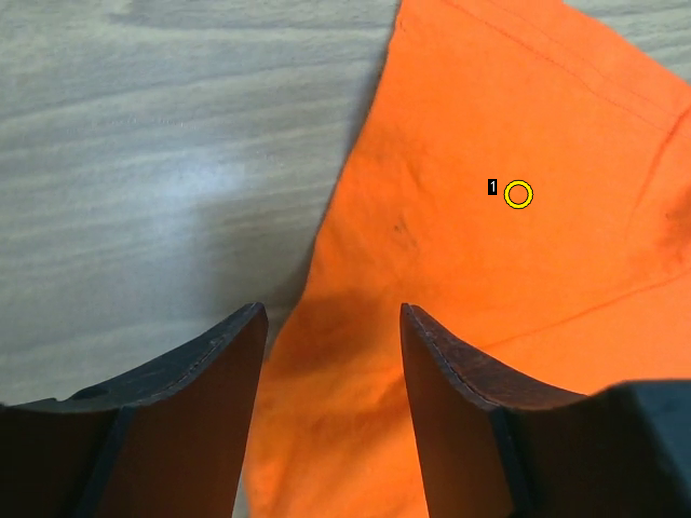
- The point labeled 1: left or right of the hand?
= right
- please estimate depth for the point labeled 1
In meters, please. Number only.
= 0.176
